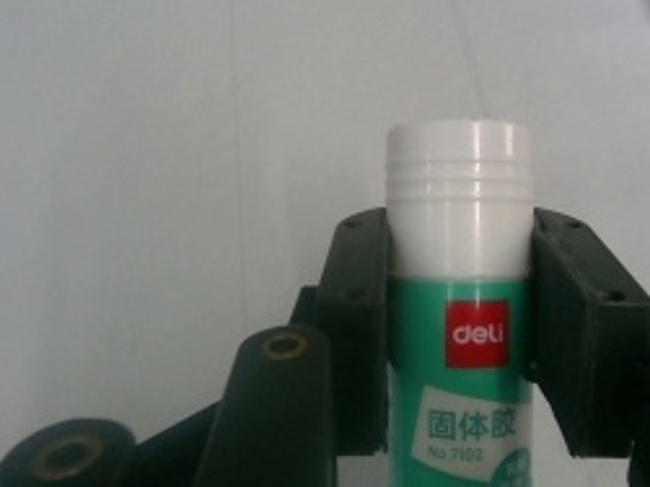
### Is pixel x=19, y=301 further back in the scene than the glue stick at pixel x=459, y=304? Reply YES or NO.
YES

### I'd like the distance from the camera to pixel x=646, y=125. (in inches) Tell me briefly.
7.7 inches.

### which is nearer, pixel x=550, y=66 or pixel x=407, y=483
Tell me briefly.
Pixel x=407, y=483, it seems.

